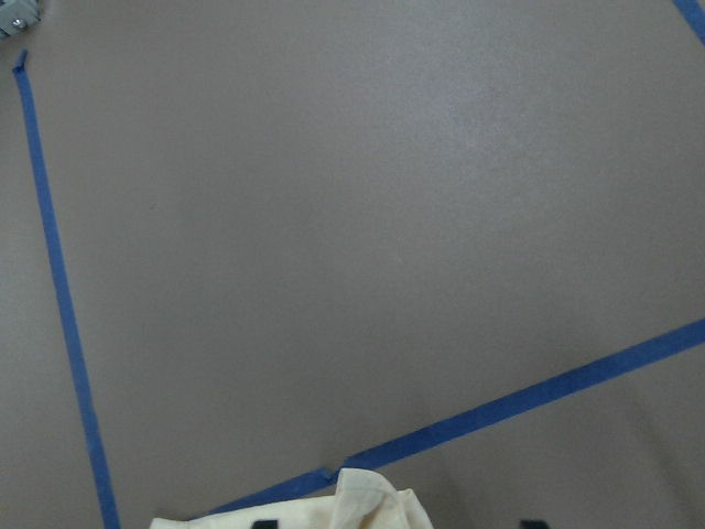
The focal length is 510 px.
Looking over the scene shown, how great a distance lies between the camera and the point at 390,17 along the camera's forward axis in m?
0.314

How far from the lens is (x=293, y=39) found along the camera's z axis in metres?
0.327

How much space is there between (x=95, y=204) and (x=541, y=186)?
0.911 ft

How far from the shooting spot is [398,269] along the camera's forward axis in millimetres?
276

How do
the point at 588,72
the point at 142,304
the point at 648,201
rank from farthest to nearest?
the point at 142,304 → the point at 588,72 → the point at 648,201

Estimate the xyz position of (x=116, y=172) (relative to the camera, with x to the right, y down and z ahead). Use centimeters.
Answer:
(-15.8, -6.0, 33.8)

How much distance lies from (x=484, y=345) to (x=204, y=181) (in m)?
0.195

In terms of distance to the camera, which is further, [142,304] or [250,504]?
[142,304]

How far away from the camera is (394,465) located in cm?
25.3

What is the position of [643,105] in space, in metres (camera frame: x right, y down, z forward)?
(0.150, -0.082, 0.264)

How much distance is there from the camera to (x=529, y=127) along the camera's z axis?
0.905 feet

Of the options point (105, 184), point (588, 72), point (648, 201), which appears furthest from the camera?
point (105, 184)

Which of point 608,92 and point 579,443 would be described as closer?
point 579,443

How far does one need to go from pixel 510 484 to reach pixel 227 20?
329mm

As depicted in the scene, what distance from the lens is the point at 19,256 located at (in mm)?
341

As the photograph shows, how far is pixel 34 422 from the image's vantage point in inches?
12.15

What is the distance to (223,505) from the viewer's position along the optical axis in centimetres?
26.9

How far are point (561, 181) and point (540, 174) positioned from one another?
0.011 metres

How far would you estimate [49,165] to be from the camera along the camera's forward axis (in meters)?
0.353

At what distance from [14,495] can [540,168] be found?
0.355 meters

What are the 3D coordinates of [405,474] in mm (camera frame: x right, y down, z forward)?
(26, 104, 250)

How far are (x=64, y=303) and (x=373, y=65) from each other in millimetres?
245

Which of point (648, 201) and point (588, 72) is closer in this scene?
point (648, 201)
